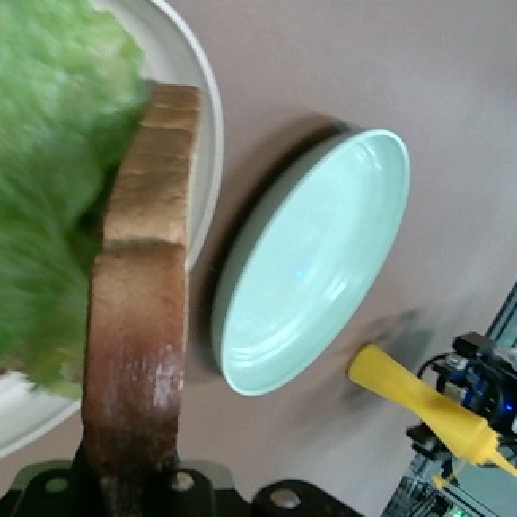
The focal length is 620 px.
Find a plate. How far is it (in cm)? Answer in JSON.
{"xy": [309, 252], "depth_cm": 44.3}
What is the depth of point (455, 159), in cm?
60.7
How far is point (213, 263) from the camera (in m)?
0.367
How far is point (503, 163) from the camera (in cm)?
74.8
